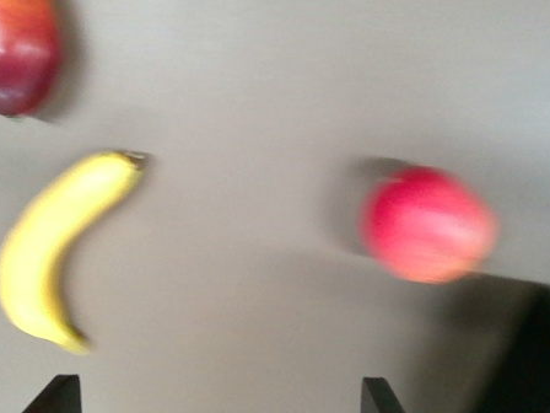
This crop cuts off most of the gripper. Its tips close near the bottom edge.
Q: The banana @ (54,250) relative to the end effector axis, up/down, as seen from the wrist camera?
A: up: 0.8in
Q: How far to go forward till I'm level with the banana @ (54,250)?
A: 8.5in
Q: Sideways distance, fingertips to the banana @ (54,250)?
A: left: 5.8in
